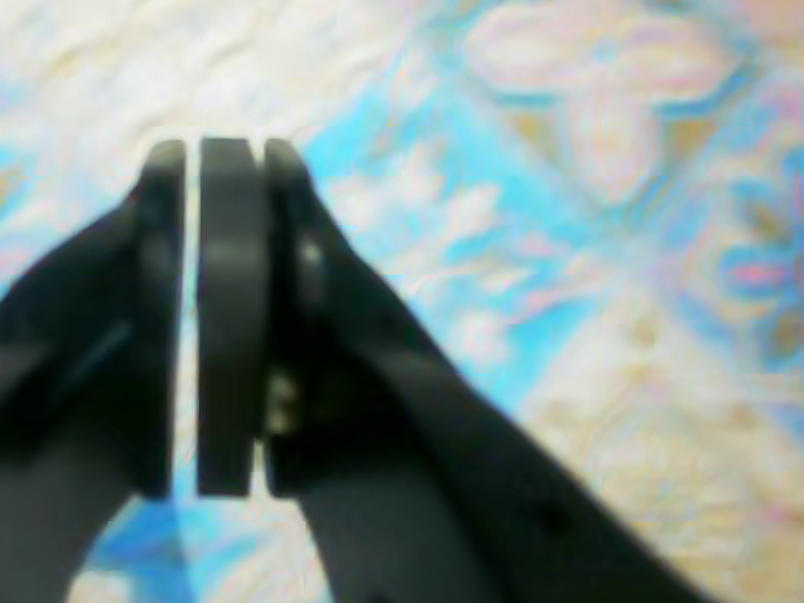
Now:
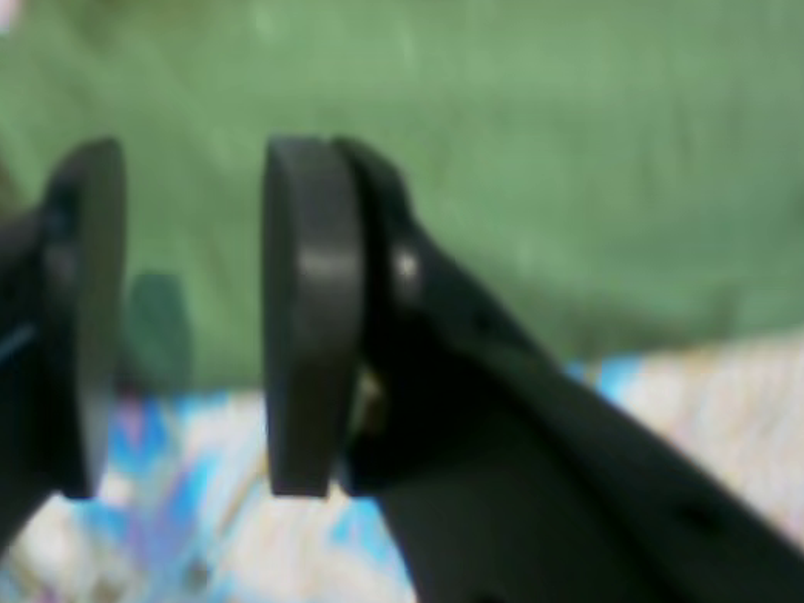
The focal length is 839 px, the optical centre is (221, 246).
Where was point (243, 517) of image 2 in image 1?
hidden
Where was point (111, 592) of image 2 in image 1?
out of view
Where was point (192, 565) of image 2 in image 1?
out of view
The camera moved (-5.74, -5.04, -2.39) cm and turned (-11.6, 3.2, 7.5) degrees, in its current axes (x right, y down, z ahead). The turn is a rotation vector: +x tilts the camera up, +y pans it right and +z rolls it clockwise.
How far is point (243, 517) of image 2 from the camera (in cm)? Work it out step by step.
In image 1: hidden, so can't triangulate
Depth by eye ~ 21.8 cm
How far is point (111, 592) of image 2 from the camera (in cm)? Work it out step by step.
In image 1: out of view, so can't triangulate
Depth by eye ~ 21.1 cm
